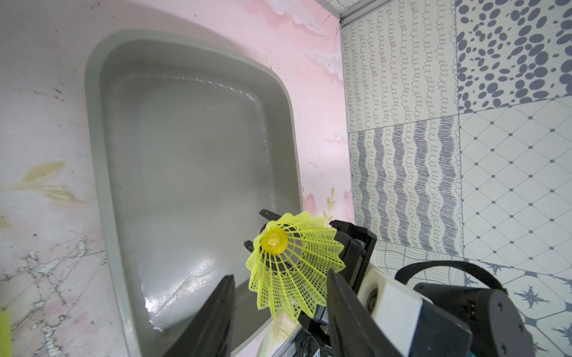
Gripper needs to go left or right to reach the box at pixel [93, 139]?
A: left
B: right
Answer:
A
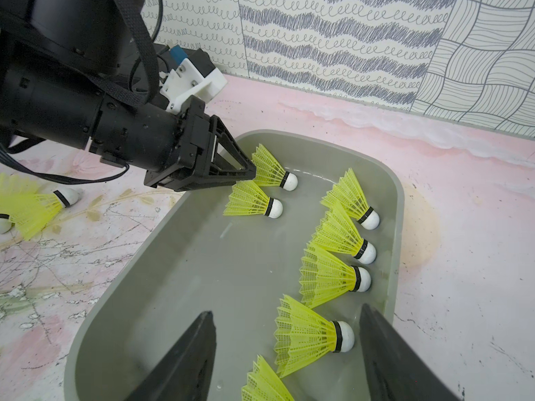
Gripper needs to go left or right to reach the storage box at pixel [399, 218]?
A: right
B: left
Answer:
A
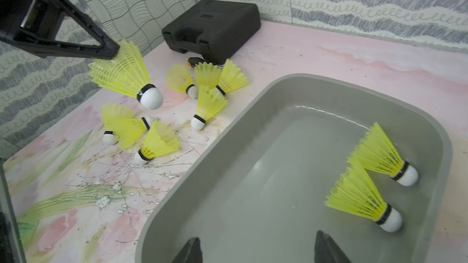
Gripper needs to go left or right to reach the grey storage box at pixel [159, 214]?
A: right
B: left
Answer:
B
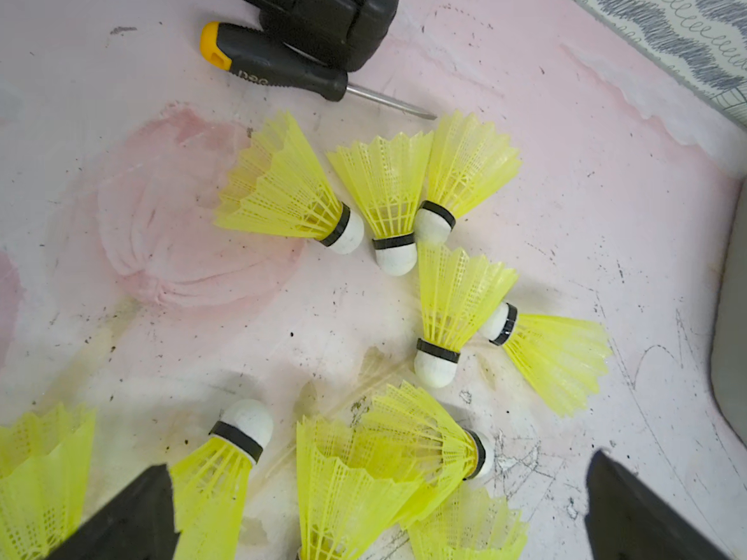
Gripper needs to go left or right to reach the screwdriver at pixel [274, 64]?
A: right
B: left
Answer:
B
